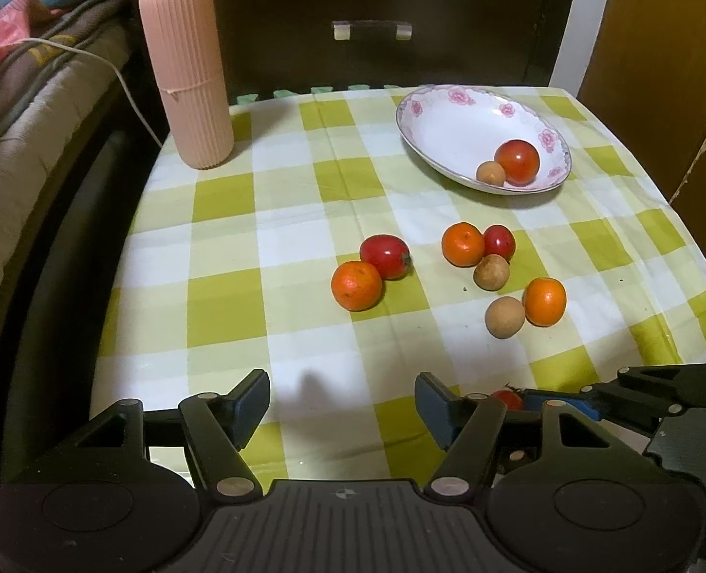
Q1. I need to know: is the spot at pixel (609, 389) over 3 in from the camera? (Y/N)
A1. Y

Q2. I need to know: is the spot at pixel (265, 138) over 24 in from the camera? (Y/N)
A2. N

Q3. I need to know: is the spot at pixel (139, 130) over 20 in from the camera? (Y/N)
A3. N

